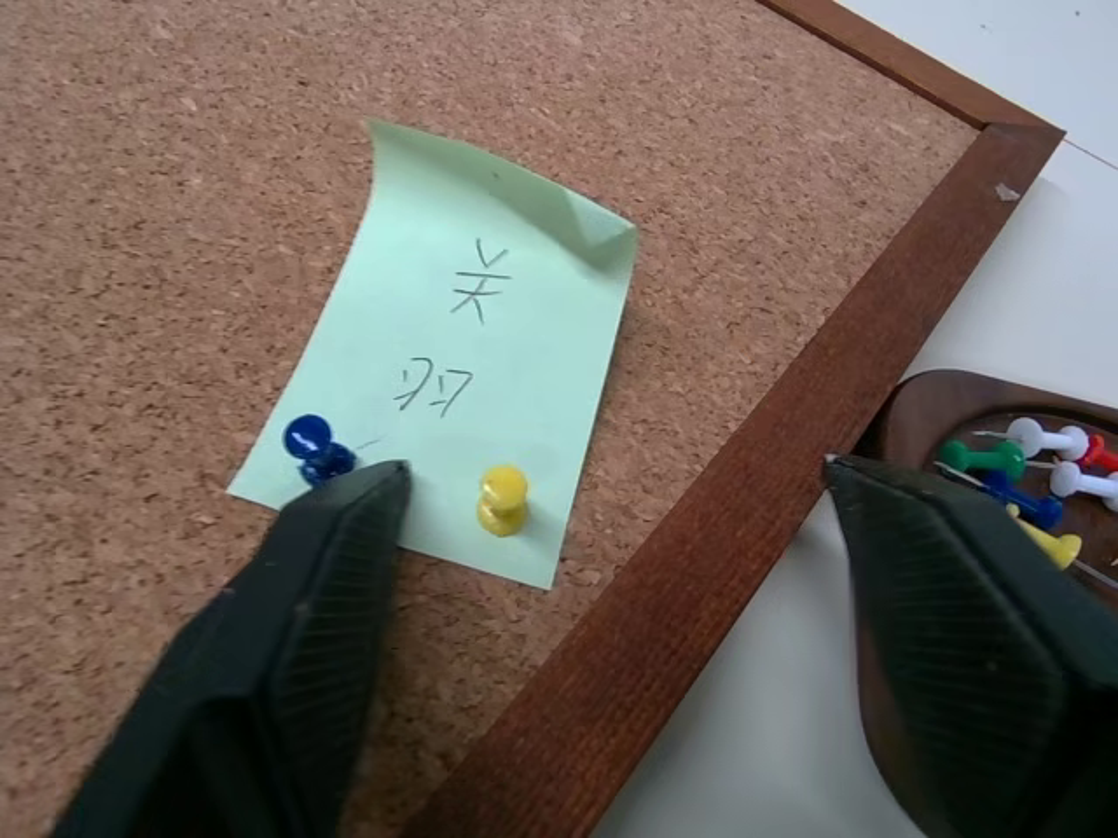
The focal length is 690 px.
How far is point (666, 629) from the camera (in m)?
0.101
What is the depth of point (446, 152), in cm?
13.4
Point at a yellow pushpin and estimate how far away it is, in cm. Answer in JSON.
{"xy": [503, 500], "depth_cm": 9.9}
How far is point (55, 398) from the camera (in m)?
0.106
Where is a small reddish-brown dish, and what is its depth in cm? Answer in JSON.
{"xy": [1024, 480], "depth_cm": 13.1}
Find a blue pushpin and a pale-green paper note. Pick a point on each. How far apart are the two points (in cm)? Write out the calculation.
Blue pushpin: at (315, 447), depth ≈ 9.9 cm
Pale-green paper note: at (463, 323), depth ≈ 12.5 cm
Gap in the image plane ≈ 2.8 cm
Depth gap = 12.5 − 9.9 = 2.6 cm
Distance = √(gap in the image plane² + depth gap²) = √(2.8² + 2.6²) = 3.8 cm
